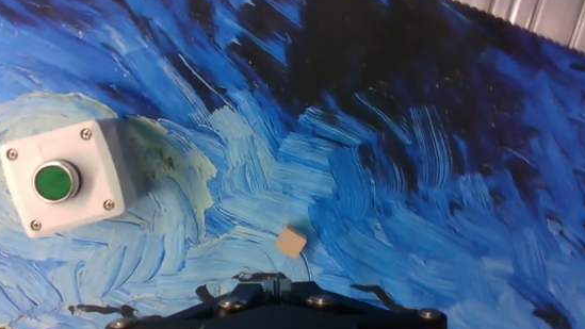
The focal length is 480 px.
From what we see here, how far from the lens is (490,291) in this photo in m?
0.43

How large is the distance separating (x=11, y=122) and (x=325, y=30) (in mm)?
264

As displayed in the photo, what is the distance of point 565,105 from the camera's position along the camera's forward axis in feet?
1.35

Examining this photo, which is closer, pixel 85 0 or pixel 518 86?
pixel 85 0

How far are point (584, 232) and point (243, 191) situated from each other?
0.30 metres

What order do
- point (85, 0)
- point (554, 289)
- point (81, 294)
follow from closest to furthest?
point (85, 0) → point (81, 294) → point (554, 289)

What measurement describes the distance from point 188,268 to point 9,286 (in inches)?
5.83

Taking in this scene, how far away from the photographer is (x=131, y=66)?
385 mm

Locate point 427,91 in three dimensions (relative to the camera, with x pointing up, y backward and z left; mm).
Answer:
(62, -404, -113)

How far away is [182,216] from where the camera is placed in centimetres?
40.0

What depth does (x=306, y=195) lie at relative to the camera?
1.332 ft

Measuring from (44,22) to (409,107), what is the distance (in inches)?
11.90

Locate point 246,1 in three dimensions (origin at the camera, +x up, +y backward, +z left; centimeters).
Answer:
(13.2, -38.6, 3.7)

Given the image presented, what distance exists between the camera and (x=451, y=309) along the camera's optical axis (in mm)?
428

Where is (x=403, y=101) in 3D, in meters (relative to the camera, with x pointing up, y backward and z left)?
(0.053, -0.403, -0.093)

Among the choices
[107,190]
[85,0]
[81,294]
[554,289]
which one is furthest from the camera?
[554,289]

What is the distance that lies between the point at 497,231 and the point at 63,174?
13.68 inches

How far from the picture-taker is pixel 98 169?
0.32 m

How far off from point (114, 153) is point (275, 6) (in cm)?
17.2

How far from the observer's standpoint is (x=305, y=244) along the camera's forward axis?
1.351ft

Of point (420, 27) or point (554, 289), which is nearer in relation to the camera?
point (420, 27)

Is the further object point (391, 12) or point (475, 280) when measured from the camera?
point (475, 280)

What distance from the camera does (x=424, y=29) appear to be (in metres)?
0.40
